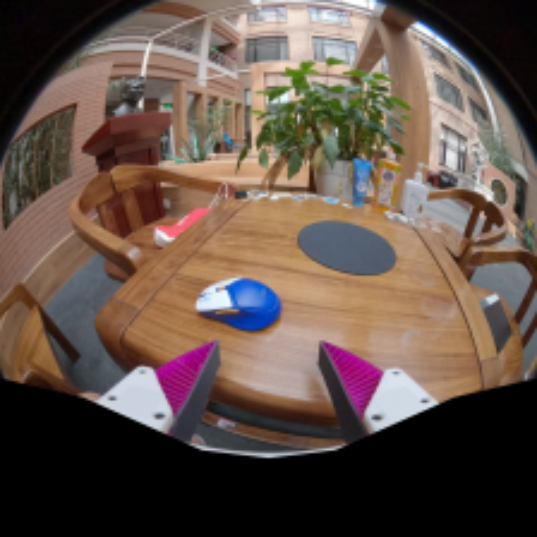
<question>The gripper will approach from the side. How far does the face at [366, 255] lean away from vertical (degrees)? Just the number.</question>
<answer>89</answer>
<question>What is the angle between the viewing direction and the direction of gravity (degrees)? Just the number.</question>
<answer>53</answer>
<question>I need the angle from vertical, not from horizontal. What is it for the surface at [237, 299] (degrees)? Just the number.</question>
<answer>70</answer>
